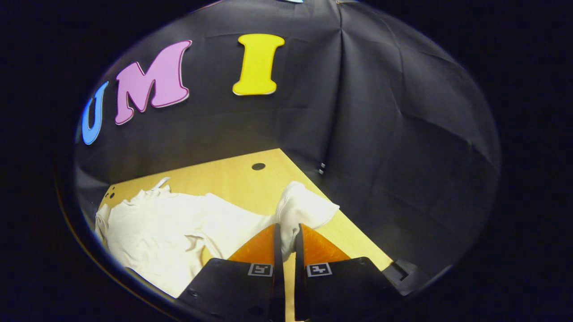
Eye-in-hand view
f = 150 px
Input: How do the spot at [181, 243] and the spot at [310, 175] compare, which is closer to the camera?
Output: the spot at [181, 243]
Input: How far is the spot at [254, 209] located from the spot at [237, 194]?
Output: about 0.098 meters
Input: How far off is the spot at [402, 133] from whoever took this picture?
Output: about 0.373 meters
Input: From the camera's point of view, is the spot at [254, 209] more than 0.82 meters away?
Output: no
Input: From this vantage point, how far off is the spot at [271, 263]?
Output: about 0.071 meters
